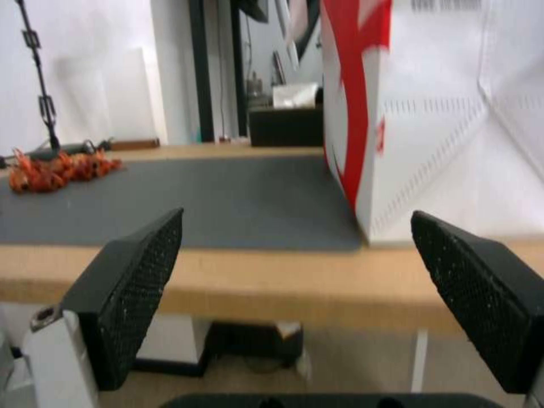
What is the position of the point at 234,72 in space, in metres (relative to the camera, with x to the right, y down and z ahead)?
(-0.209, -0.540, 1.473)

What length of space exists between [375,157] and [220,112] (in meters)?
1.046

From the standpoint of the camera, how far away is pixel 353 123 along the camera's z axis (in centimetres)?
28.6

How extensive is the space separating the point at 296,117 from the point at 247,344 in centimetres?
81.3

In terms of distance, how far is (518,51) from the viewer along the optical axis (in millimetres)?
222

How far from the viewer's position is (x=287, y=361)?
3.818ft

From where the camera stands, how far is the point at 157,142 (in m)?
0.903

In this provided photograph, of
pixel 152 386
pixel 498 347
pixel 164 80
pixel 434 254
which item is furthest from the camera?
pixel 152 386

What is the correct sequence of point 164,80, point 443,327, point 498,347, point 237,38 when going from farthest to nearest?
point 237,38, point 164,80, point 443,327, point 498,347

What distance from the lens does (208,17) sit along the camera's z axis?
3.522 ft

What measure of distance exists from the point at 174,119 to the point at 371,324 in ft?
3.047

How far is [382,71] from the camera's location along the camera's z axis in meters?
0.224

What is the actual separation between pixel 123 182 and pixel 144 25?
0.517 m

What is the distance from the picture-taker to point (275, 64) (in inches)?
104.78

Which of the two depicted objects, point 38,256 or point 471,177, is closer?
point 471,177

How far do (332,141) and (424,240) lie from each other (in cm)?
26.9

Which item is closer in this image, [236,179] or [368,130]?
[368,130]

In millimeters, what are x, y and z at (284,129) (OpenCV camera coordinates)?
(30, -153, 727)

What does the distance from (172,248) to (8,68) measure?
1.232 metres

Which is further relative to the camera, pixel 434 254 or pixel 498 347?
pixel 434 254

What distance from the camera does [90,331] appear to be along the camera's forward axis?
0.066m

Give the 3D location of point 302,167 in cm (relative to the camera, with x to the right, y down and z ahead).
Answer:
(5.7, -5.7, 53.7)

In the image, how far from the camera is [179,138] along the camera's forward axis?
1.014 metres
